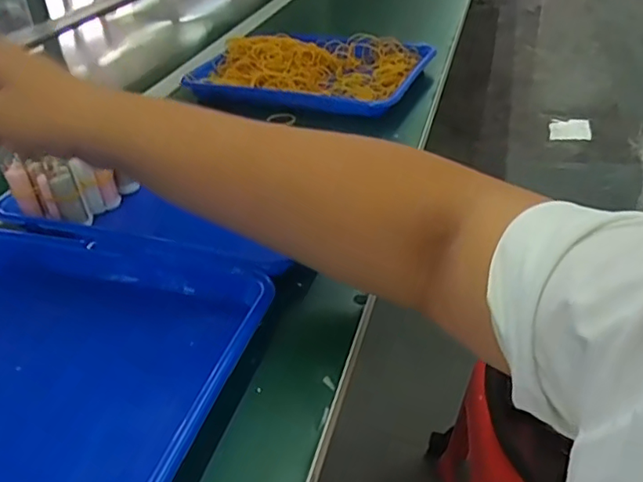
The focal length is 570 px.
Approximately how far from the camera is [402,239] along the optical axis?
0.375 metres

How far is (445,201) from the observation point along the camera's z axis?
14.50 inches

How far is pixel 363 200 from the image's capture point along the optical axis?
37.9 cm

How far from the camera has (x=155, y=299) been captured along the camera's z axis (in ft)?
1.517

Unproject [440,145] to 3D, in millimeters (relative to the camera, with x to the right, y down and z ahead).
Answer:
(448, -358, 2150)

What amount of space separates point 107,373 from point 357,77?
1.873 ft

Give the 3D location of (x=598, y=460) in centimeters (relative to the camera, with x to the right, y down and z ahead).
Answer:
(12.4, 9.8, 25.5)

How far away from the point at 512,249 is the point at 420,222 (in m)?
0.070

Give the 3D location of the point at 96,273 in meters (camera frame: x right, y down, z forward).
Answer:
(-0.189, 0.027, 0.482)

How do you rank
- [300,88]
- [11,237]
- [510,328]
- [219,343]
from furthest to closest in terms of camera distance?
[300,88] → [11,237] → [219,343] → [510,328]

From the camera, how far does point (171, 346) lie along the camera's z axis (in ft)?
1.427

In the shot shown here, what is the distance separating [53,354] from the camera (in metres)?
0.435

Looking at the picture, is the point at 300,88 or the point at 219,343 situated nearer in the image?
the point at 219,343

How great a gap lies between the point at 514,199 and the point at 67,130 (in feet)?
0.986

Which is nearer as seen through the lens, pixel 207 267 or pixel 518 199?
pixel 518 199

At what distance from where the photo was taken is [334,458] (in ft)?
3.924

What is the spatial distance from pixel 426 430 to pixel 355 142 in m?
0.990

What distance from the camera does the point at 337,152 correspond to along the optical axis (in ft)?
1.266

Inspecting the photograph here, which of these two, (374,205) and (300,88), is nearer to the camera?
(374,205)

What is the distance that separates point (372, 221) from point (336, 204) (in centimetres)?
2.7

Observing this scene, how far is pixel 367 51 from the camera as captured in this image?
898mm

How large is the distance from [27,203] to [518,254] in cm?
46.7

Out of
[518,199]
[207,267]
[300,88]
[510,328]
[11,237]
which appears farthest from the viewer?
[300,88]
